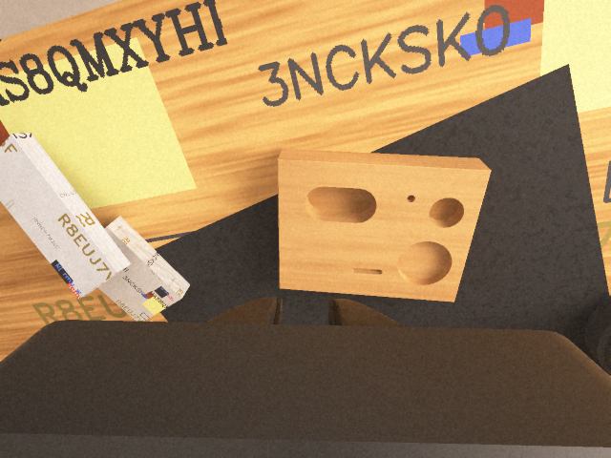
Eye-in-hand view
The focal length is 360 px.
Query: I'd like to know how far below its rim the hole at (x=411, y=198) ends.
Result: roughly 0.4 centimeters
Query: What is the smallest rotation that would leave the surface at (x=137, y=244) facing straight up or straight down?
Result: roughly 90°
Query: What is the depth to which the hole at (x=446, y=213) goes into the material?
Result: roughly 1.1 centimeters
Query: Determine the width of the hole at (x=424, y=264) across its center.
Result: roughly 3.6 centimeters
